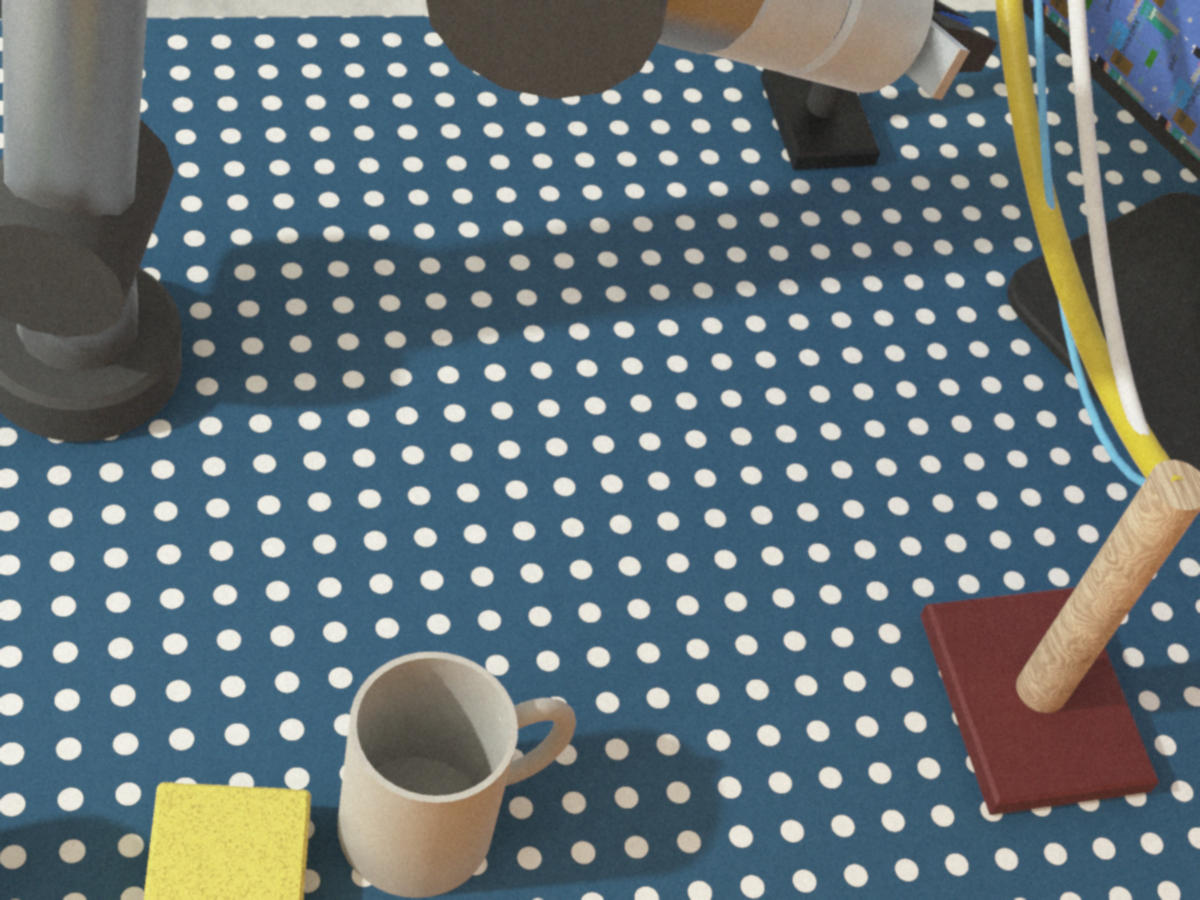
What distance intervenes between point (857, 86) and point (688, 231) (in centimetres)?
42.8

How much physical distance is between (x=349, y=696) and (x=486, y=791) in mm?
144

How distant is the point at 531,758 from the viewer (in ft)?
3.118

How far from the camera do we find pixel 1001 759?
3.309 ft

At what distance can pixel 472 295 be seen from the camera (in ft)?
3.763

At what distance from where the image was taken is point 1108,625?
37.76 inches

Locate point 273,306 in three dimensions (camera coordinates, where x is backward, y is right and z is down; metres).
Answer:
(-1.121, -0.178, -0.078)

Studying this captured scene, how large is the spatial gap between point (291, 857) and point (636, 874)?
0.534 ft

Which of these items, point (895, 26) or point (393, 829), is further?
point (393, 829)

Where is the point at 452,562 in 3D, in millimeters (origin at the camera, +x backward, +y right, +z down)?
(-1043, -75, 57)

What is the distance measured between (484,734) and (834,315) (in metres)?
0.375

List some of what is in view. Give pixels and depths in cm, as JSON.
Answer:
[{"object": "mug", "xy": [434, 752], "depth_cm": 96.8}]

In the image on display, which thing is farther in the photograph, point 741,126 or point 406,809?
point 741,126

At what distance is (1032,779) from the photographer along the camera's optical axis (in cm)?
100.5

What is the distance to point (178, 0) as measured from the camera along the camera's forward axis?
223.3cm

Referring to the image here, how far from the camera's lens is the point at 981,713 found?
1.022 meters

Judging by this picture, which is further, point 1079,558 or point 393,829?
point 1079,558

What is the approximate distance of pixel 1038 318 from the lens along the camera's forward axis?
3.900 ft
